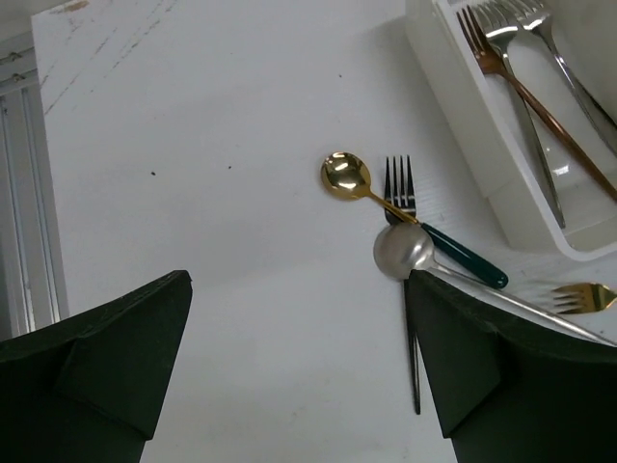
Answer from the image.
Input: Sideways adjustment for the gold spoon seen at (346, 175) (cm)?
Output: right 3.7
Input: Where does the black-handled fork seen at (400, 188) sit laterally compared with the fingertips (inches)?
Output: right 3.4
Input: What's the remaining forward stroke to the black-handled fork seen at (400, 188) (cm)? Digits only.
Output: 16.4
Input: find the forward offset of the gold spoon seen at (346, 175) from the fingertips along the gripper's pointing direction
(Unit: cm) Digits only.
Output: 16.7
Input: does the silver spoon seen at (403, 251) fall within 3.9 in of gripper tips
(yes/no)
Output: no
